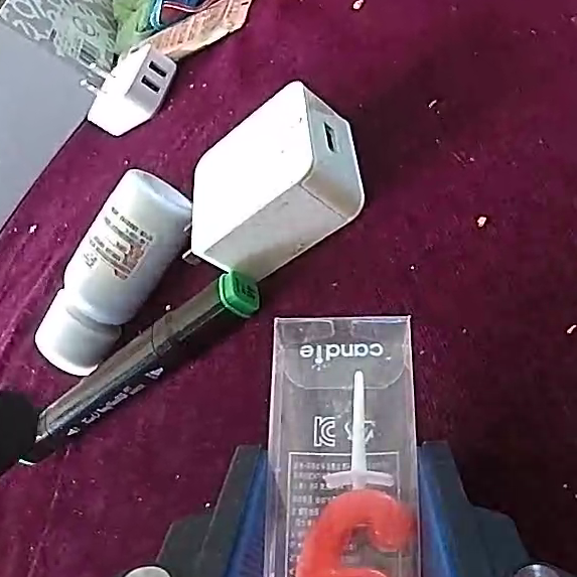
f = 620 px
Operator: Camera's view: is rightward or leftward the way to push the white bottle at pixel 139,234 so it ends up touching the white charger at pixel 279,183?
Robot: rightward
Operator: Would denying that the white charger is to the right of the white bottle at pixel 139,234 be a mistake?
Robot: yes
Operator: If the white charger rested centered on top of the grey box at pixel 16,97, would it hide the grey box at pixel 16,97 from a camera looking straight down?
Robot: no
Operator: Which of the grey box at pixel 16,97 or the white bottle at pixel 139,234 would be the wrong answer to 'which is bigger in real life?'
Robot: the white bottle
